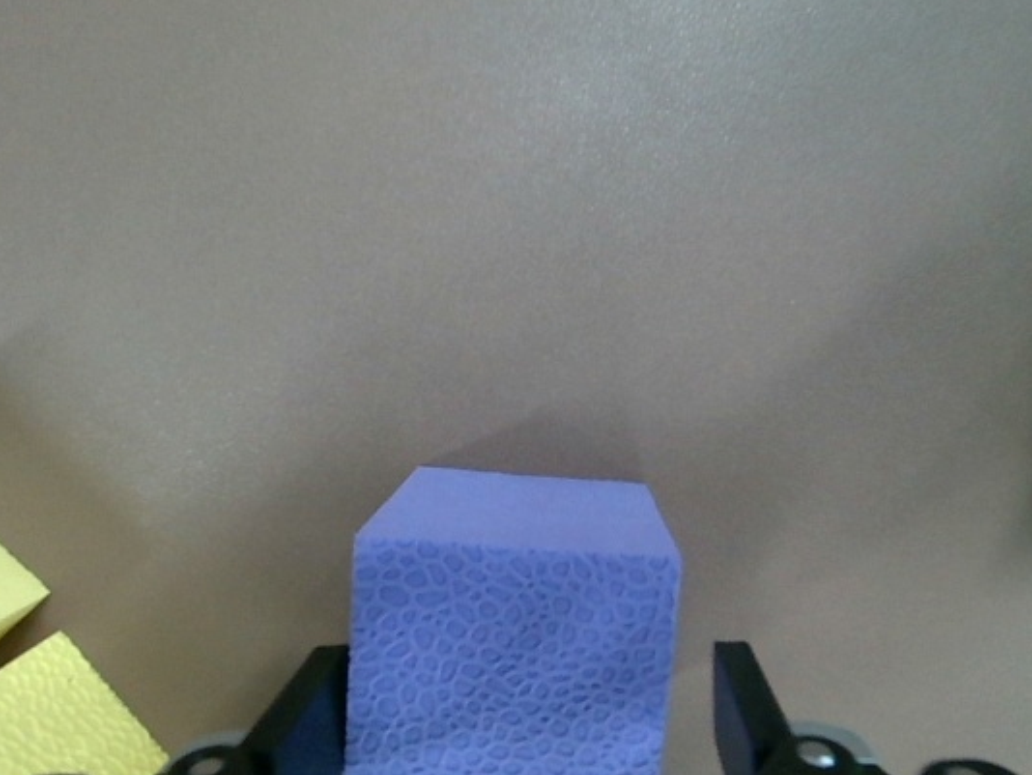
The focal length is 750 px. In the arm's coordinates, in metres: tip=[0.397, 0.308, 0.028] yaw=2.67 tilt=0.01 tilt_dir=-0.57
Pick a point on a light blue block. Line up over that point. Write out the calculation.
Light blue block: at (515, 605)
Where the gripper would land: (533, 667)
Offset right in the image ≈ -0.001 m
Offset up in the image ≈ 0.024 m
Image right, in the arm's axes = (cos(yaw), sin(yaw)) = (cos(2.67), sin(2.67)) = (-0.891, 0.454)
Image up, in the arm's axes = (-sin(yaw), cos(yaw)) = (-0.454, -0.891)
Move = offset right × image right + offset up × image up = -0.001 × (-0.891, 0.454) + 0.024 × (-0.454, -0.891) = (-0.010, -0.022) m
Goal = tip + move = (0.397, 0.308) + (-0.010, -0.022) = (0.387, 0.286) m
Length of the move = √((-0.010)² + (-0.022)²) = 0.024 m
Lined up to begin with (within 0.02 m)? 0.024 ≥ 0.02, so no
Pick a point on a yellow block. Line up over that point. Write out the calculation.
Yellow block: at (43, 716)
Where the gripper would land: (533, 667)
Offset right in the image ≈ -0.121 m
Offset up in the image ≈ -0.018 m
Image right, in the arm's axes = (cos(yaw), sin(yaw)) = (cos(2.67), sin(2.67)) = (-0.891, 0.454)
Image up, in the arm's axes = (-sin(yaw), cos(yaw)) = (-0.454, -0.891)
Move = offset right × image right + offset up × image up = -0.121 × (-0.891, 0.454) + (-0.018) × (-0.454, -0.891) = (0.116, -0.039) m
Goal = tip + move = (0.397, 0.308) + (0.116, -0.039) = (0.513, 0.269) m
Length of the move = √(0.116² + (-0.039)²) = 0.122 m
Lined up to begin with (within 0.02 m)? 0.122 ≥ 0.02, so no
